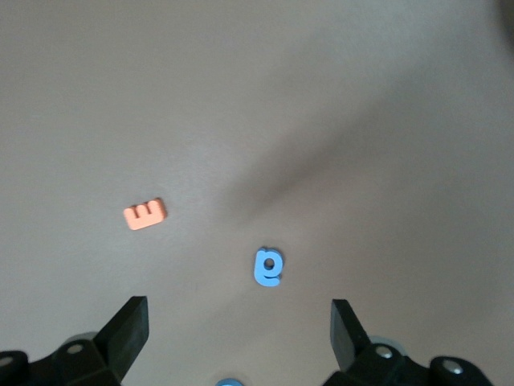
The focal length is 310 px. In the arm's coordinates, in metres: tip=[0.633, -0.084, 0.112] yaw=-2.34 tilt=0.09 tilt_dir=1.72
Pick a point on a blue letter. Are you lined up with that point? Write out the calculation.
Blue letter: at (269, 268)
Going straight down, the gripper lands at: (255, 245)
Gap right in the image ≈ 0.013 m
Gap up in the image ≈ -0.021 m
Image right, in the arm's axes = (cos(yaw), sin(yaw)) = (cos(-2.34), sin(-2.34)) = (-0.696, -0.718)
Image up, in the arm's axes = (-sin(yaw), cos(yaw)) = (0.718, -0.696)
Move = gap right · image right + gap up · image up = 0.013 · (-0.696, -0.718) + (-0.021) · (0.718, -0.696) = (-0.024, 0.005) m
New position = tip + move = (0.633, -0.084) + (-0.024, 0.005) = (0.609, -0.079) m
Distance to move = √((-0.024)² + 0.005²) = 0.025 m
Lined up (within 0.02 m)? 0.025 ≥ 0.02, so no
